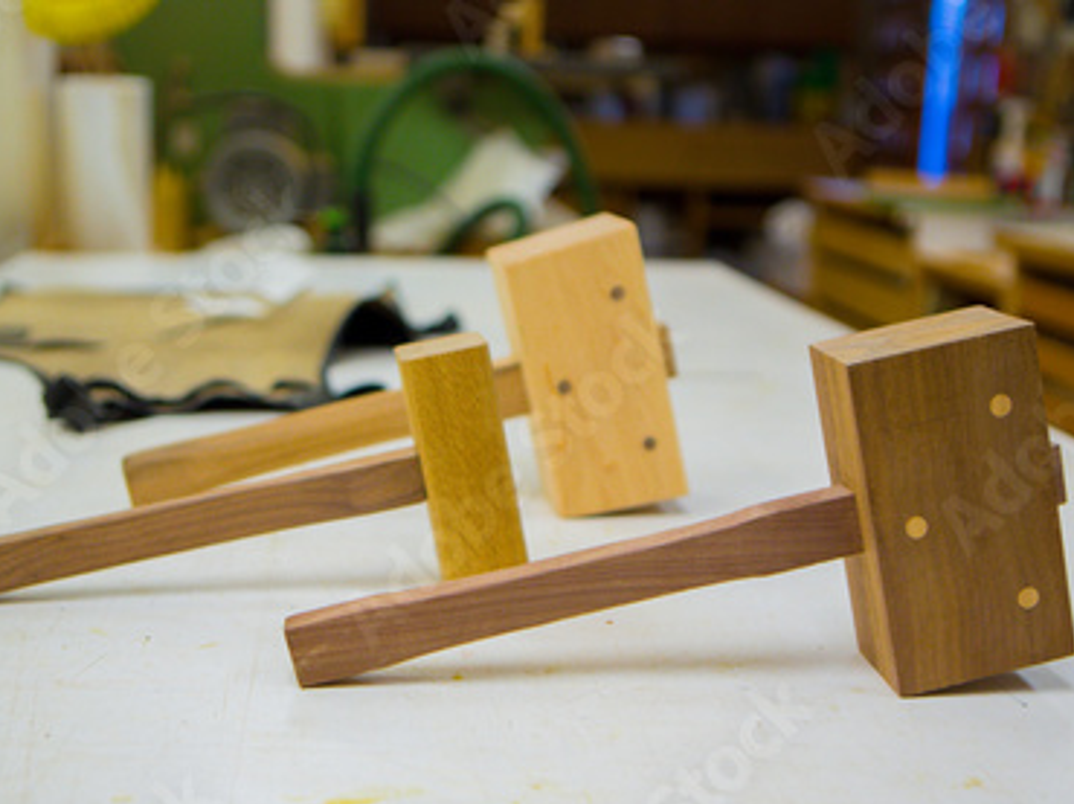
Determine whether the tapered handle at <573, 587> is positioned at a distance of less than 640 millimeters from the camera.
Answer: No.
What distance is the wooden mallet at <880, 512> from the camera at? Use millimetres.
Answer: The wooden mallet at <880, 512> sits about 891 millimeters away.
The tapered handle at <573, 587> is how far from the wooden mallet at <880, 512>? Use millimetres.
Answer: That's roughly 142 millimeters.
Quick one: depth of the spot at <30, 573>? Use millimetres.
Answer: It's 1016 millimeters away.
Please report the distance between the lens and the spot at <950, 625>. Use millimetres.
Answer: Somewhere near 907 millimeters.
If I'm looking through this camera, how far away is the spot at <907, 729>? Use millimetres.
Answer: Depth: 888 millimeters.
